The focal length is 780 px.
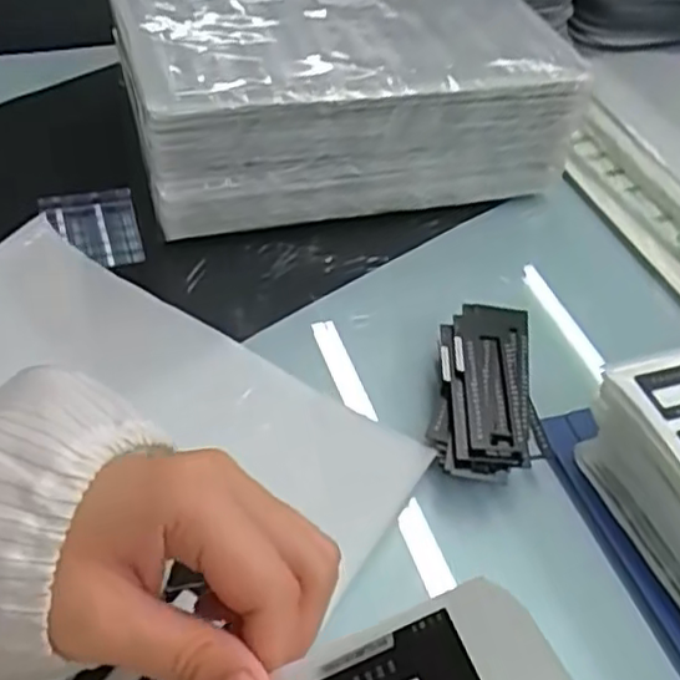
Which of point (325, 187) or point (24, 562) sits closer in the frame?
point (24, 562)

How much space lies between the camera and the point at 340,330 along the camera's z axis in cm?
57.1

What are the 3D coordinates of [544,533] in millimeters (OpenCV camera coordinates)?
(105, 99, 398)

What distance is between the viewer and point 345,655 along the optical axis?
8.03 inches

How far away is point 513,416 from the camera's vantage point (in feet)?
1.221

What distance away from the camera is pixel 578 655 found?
0.422 m

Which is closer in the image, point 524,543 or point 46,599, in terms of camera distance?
point 46,599

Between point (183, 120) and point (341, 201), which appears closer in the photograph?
point (183, 120)

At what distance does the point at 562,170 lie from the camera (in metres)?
0.527

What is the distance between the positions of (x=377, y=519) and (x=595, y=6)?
526 millimetres

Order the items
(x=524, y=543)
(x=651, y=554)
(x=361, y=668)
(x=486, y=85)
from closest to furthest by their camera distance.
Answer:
(x=361, y=668) < (x=651, y=554) < (x=524, y=543) < (x=486, y=85)

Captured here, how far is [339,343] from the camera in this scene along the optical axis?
1.900 feet

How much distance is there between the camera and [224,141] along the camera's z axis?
43.1 centimetres

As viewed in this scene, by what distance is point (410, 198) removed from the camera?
50.5 centimetres

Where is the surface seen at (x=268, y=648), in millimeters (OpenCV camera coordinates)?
(-20, 85, 211)

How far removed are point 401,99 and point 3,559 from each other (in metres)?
0.332

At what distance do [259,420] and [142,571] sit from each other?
0.533 ft

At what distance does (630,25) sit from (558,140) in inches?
10.68

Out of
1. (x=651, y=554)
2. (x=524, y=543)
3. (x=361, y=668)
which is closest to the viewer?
(x=361, y=668)

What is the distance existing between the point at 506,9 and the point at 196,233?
0.803 ft

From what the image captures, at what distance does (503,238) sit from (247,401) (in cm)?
24.4

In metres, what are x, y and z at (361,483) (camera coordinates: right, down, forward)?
(0.010, 0.066, 0.352)

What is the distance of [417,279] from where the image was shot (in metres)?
0.547
